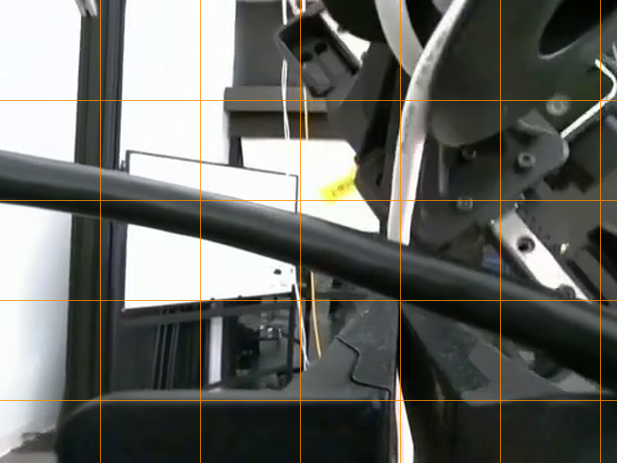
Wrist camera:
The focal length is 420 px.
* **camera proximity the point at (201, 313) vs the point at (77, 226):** the point at (77, 226)
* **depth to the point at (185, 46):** 3.1m
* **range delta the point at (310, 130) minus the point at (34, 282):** 0.7m
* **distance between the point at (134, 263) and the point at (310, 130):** 1.6m
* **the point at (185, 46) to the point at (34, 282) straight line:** 1.8m
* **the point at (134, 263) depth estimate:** 2.4m
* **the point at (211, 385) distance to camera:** 3.0m
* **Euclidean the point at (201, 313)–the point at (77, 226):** 2.4m
